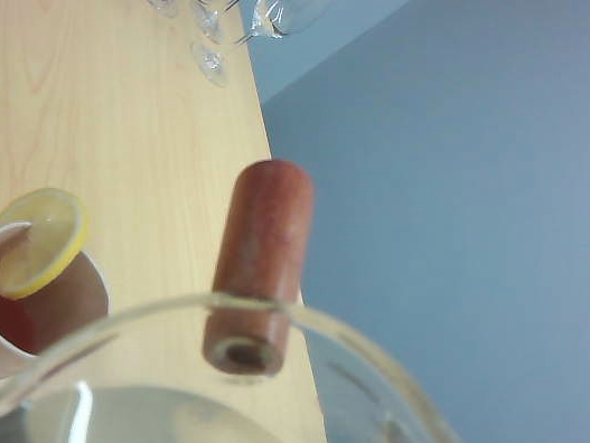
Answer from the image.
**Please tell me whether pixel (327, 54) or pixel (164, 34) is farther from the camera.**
pixel (327, 54)

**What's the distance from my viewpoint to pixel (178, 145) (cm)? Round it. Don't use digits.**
sixty centimetres

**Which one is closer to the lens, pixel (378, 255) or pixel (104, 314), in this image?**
pixel (104, 314)

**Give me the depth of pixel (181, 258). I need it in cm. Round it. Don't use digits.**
fifty-one centimetres

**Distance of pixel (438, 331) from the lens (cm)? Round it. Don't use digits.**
one hundred sixty-eight centimetres

